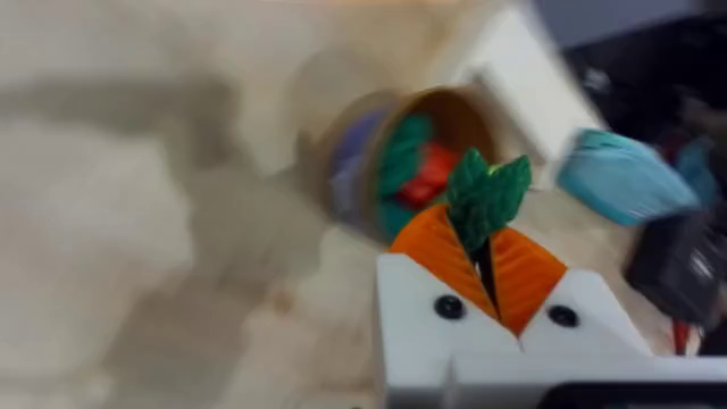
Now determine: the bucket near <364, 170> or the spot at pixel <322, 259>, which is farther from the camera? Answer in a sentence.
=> It's the spot at pixel <322, 259>.
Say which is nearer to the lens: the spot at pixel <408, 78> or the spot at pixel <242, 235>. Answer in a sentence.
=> The spot at pixel <242, 235> is in front.
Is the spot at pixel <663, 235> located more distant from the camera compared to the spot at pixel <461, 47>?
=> Yes
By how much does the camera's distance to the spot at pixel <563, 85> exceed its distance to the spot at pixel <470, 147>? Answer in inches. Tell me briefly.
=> Close to 3.3 inches.
